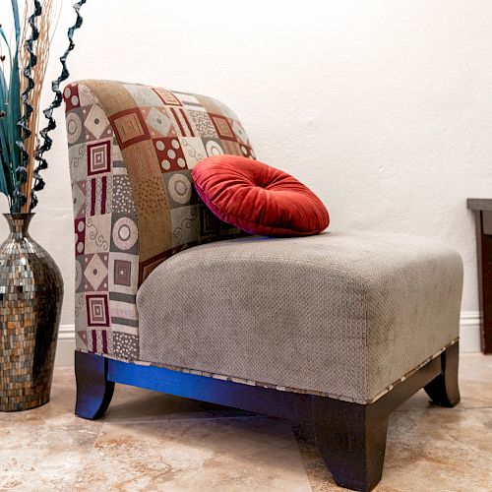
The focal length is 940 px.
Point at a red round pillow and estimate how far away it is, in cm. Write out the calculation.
Position in the image: (258, 197)
Edges: (192, 171), (328, 223)
Apparent span = √((328 − 192)² + (223 − 171)²) = 146 px
Physical span ≈ 35.7 cm
Distance = focal length × physical span / apparent span = 940 × 35.7 / 146 = 229.8 cm
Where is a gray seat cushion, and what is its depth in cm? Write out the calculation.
Position in the image: (305, 312)
Edges: (140, 318), (459, 306)
Apparent span = √((459 − 140)² + (318 − 306)²) = 319 px
Physical span ≈ 70.9 cm
Distance = focal length × physical span / apparent span = 940 × 70.9 / 319 = 208.9 cm
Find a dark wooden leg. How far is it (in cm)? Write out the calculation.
Position in the image: (92, 385)
Edges: (90, 353), (93, 419)
Apparent span = √((93 − 90)² + (419 − 353)²) = 66 px
Physical span ≈ 16.9 cm
Distance = focal length × physical span / apparent span = 940 × 16.9 / 66 = 240.7 cm
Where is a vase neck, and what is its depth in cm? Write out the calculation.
Position in the image: (19, 224)
Edges: (16, 214), (21, 238)
Apparent span = √((21 − 16)² + (238 − 214)²) = 25 px
Physical span ≈ 6.8 cm
Distance = focal length × physical span / apparent span = 940 × 6.8 / 25 = 255.7 cm
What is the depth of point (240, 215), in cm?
225.0
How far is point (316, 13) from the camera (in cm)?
298.8
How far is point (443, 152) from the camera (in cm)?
304.7
